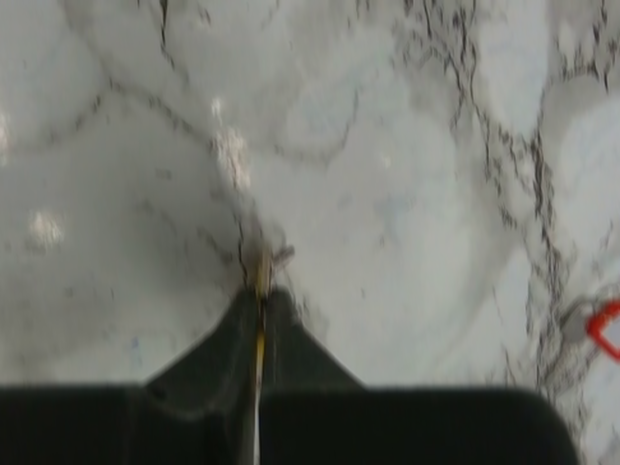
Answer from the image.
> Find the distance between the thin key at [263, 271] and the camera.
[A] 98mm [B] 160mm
[B] 160mm
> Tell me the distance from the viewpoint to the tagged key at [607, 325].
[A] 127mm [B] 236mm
[B] 236mm
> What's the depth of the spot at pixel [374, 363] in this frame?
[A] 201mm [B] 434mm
[A] 201mm
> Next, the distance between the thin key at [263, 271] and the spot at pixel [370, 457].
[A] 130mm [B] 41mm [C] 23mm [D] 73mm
[A] 130mm
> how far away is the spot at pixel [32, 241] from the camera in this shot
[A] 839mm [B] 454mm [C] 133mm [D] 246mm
[C] 133mm
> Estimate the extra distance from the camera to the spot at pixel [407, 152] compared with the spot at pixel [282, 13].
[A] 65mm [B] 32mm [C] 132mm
[B] 32mm
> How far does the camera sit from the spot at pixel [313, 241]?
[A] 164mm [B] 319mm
[A] 164mm
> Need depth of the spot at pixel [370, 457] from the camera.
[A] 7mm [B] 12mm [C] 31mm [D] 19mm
[C] 31mm
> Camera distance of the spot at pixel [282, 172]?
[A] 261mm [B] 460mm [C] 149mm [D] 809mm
[C] 149mm
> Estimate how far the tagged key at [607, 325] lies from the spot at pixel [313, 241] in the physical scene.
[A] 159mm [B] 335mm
[A] 159mm
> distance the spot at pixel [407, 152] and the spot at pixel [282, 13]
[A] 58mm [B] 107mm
[A] 58mm
